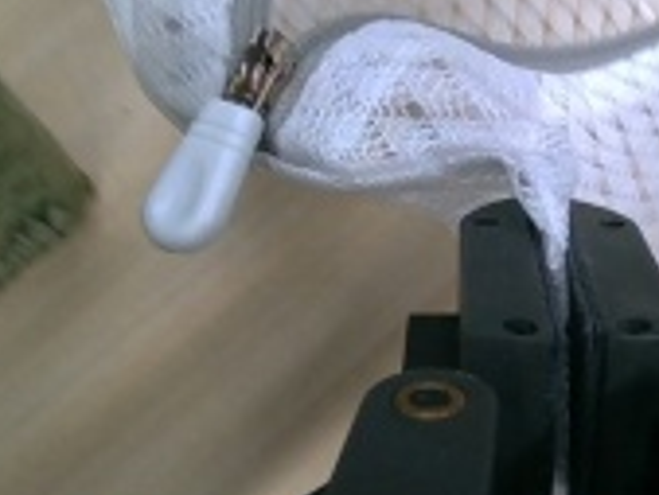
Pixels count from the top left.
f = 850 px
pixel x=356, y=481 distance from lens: 65 millimeters.
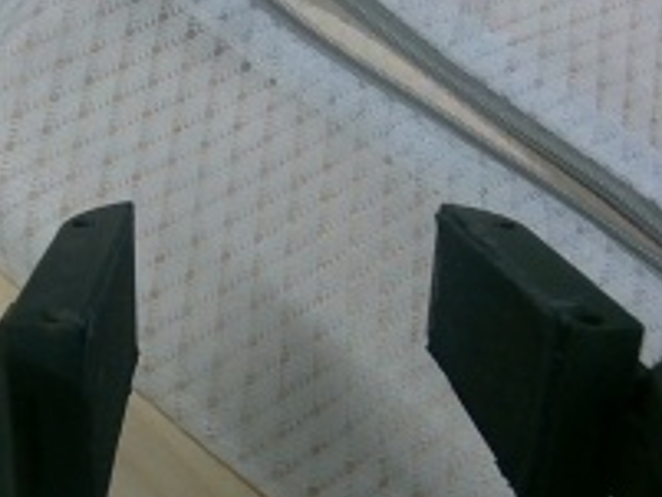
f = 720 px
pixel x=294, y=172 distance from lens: 146 millimeters.
